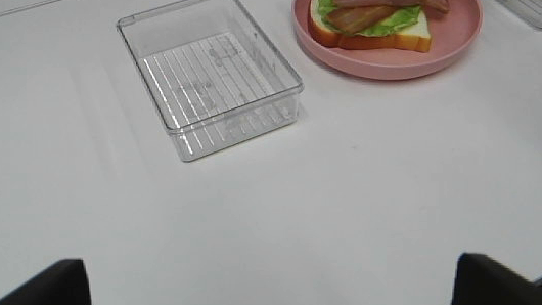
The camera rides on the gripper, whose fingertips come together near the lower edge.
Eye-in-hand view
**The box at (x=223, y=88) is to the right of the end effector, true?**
Nope.

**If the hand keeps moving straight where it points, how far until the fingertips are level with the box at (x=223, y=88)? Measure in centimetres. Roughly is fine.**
43

